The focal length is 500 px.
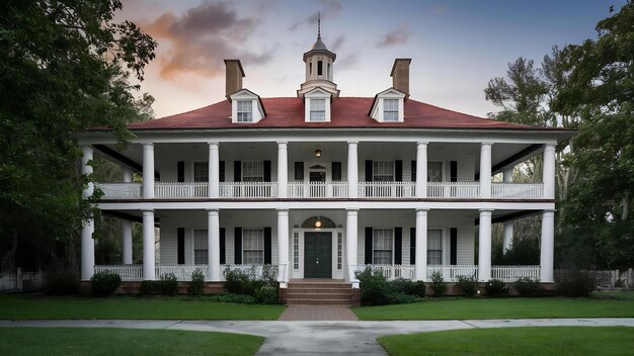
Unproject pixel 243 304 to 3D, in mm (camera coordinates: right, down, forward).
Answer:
(-2778, 4809, 19062)

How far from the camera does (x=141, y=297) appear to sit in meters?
20.8

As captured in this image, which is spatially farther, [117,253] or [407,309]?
[117,253]

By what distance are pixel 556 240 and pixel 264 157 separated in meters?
19.6

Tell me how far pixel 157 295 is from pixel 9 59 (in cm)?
1211

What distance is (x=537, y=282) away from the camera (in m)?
21.2

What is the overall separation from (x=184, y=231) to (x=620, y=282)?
2721 centimetres

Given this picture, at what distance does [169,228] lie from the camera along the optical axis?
25359 mm

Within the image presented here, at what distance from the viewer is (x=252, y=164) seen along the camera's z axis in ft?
82.5

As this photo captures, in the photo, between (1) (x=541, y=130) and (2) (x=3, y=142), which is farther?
(1) (x=541, y=130)

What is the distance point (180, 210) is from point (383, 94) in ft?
37.2

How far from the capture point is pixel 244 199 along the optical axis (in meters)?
22.2

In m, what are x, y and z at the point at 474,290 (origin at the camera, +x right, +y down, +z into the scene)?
(6.62, 4.74, 21.17)

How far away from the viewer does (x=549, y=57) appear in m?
35.8

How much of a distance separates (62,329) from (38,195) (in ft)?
11.2

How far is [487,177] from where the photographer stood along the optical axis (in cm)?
2200

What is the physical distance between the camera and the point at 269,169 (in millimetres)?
24828

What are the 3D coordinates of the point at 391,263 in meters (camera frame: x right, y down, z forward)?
(3.69, 4.24, 24.95)

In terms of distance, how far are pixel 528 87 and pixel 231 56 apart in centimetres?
2204

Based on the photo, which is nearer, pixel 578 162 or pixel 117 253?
pixel 578 162

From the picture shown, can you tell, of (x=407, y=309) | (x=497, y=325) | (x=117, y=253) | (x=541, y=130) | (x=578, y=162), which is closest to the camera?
(x=497, y=325)

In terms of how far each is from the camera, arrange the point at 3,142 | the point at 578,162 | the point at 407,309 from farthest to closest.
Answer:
the point at 578,162 > the point at 407,309 > the point at 3,142

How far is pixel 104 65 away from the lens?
14914 mm
